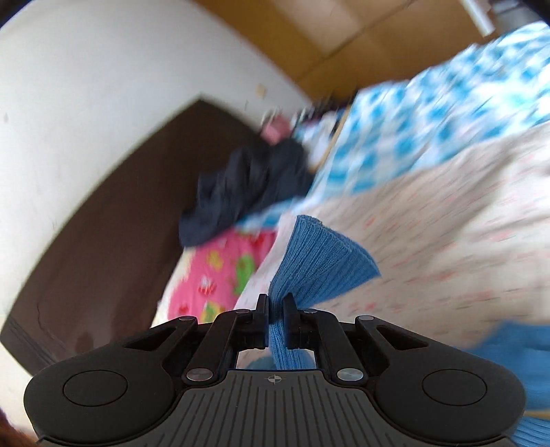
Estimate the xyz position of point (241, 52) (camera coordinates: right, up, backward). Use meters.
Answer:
(-0.281, 1.529, -1.707)

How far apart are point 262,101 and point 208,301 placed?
1.608 metres

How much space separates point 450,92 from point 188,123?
1.151m

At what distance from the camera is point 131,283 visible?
801 millimetres

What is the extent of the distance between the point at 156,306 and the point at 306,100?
2068 millimetres

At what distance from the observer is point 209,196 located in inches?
32.93

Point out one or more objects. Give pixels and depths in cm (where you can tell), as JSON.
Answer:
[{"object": "sleeve cuff", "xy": [319, 261]}, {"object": "blue checked blanket", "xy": [429, 113], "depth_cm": 51.7}]

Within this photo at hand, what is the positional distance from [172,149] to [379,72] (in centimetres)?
165.9

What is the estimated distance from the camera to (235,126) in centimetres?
129.0

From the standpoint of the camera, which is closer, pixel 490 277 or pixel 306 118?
pixel 490 277

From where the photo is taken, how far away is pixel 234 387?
5.2 cm

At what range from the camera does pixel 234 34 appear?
1.714m

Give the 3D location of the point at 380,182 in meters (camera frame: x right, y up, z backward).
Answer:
(0.225, 0.119, -0.510)

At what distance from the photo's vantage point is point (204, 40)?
1.467m

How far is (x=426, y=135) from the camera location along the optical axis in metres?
0.474

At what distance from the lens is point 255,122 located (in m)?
1.471

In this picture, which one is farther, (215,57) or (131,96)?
(215,57)

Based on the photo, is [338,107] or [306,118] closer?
[338,107]
